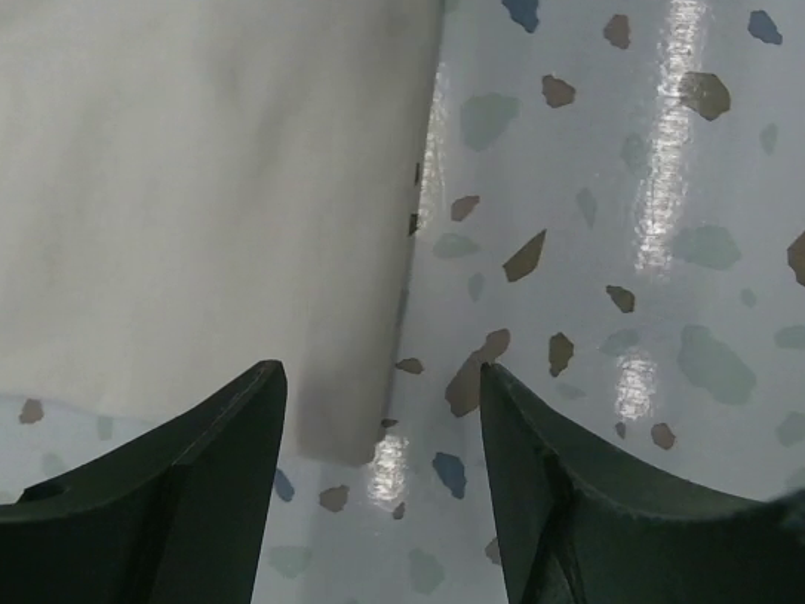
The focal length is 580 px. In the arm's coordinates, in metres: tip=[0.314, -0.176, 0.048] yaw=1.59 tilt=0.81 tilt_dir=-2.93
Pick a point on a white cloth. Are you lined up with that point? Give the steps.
White cloth: at (181, 104)
Spot straight below the gripper: (406, 351)
Error right in the picture: about -0.075 m
Error up in the picture: about 0.079 m
Picture right, in the arm's axes = (cos(yaw), sin(yaw)) = (cos(1.59), sin(1.59)) = (-0.019, 1.000)
Picture up, in the arm's axes = (-sin(yaw), cos(yaw)) = (-1.000, -0.019)
Move = error right * picture right + error up * picture up = -0.075 * (-0.019, 1.000) + 0.079 * (-1.000, -0.019) = (-0.078, -0.077) m
New position = tip + move = (0.314, -0.176) + (-0.078, -0.077) = (0.236, -0.253) m
Distance to move = sqrt((-0.078)^2 + (-0.077)^2) = 0.110 m
Lined up (within 0.02 m)? 0.110 >= 0.02, so no
